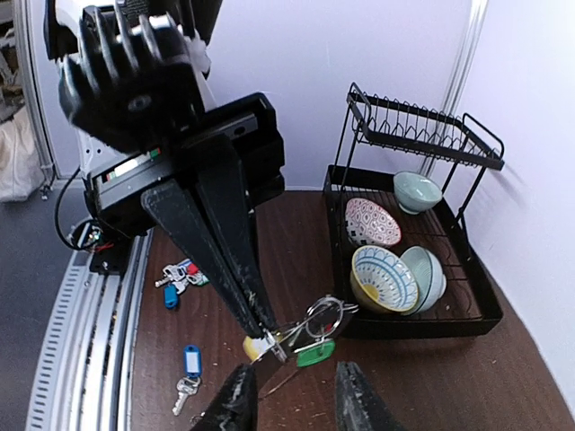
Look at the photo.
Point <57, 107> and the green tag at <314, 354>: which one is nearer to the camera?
green tag at <314, 354>

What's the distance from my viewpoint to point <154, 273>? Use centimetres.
47.1

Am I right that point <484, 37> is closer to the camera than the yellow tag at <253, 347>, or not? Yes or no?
No

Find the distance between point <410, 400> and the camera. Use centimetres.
35.2

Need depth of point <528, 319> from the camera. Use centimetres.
46.2

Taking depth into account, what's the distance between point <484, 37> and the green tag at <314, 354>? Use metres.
0.788

